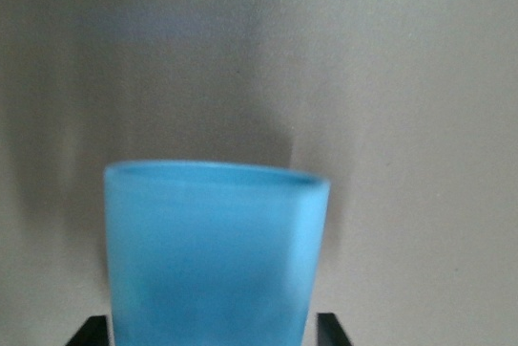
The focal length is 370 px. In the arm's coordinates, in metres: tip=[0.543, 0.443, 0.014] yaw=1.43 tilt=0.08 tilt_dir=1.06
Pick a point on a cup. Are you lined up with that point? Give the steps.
Cup: at (213, 244)
Where the gripper would land: (213, 328)
Offset right in the image ≈ 0.001 m
Offset up in the image ≈ 0.052 m
Image right, in the arm's axes = (cos(yaw), sin(yaw)) = (cos(1.43), sin(1.43)) = (0.140, 0.990)
Image up, in the arm's axes = (-sin(yaw), cos(yaw)) = (-0.990, 0.140)
Move = offset right · image right + offset up · image up = 0.001 · (0.140, 0.990) + 0.052 · (-0.990, 0.140) = (-0.051, 0.008) m
New position = tip + move = (0.543, 0.443) + (-0.051, 0.008) = (0.492, 0.451) m
Length of the move = √((-0.051)² + 0.008²) = 0.052 m
Lined up (within 0.02 m)? 0.052 ≥ 0.02, so no
